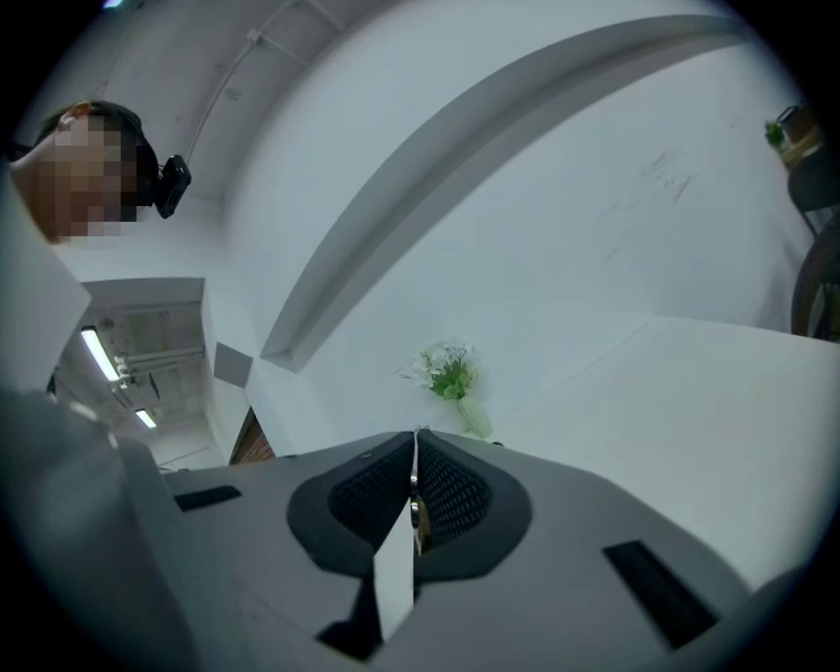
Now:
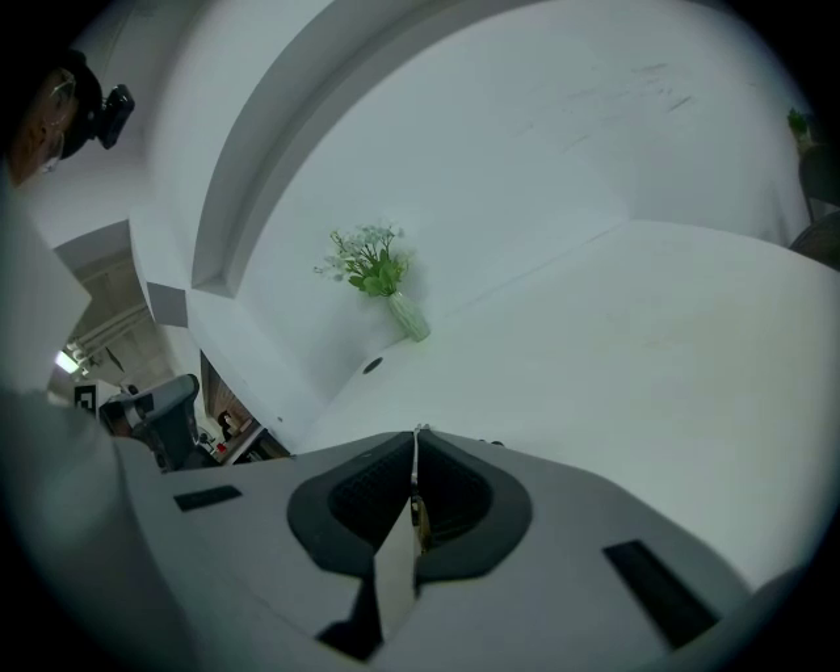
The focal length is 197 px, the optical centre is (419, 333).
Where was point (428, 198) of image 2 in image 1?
[491, 318]
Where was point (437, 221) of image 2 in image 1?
[499, 336]
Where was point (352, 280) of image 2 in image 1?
[433, 387]
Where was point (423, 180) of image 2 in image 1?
[487, 303]
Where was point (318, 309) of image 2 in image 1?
[385, 399]
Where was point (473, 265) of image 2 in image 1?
[529, 372]
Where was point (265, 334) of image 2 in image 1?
[324, 411]
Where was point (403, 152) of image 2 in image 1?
[470, 280]
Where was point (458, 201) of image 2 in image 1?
[516, 321]
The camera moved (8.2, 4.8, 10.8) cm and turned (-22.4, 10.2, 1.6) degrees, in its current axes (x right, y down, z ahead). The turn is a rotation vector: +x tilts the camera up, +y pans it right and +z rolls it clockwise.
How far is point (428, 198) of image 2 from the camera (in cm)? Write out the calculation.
In image 1: (491, 318)
Lens distortion: too large to triangulate
Estimated depth ≈ 37.9 cm
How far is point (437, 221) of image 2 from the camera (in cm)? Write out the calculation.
In image 1: (499, 336)
Lens distortion: too large to triangulate
Estimated depth ≈ 39.6 cm
